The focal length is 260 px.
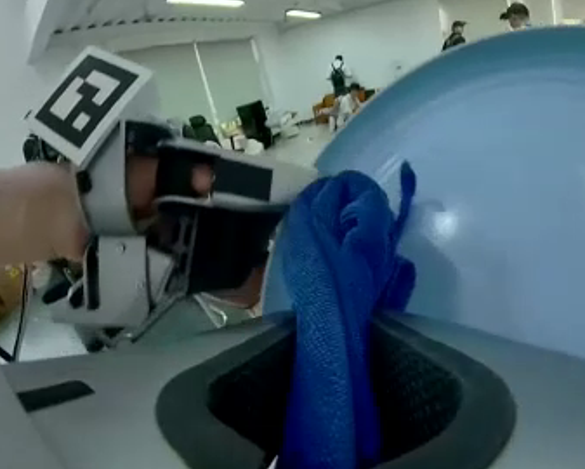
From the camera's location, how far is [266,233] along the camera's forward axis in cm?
17.0

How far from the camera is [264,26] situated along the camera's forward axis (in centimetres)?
461.5

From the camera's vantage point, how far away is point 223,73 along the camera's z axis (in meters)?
4.737

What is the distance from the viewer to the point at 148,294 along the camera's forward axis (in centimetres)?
14.3

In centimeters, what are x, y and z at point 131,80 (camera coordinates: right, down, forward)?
(-9.5, -8.0, 12.3)

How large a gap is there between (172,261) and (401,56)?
220.72 inches

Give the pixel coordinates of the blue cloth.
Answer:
[330,330]

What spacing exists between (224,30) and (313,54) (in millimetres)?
1883

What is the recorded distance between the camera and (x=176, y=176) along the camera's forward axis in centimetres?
14.2

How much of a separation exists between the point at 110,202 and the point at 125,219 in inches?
0.48

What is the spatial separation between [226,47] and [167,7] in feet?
6.156

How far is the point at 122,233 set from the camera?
0.139 meters

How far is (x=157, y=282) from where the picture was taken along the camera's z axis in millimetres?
145

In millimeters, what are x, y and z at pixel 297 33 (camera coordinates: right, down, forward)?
(-40, -4136, 4485)

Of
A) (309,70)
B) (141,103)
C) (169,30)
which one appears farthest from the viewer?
(309,70)

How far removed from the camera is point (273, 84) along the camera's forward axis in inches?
205.54

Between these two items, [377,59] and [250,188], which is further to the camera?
[377,59]

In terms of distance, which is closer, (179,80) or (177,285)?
(177,285)
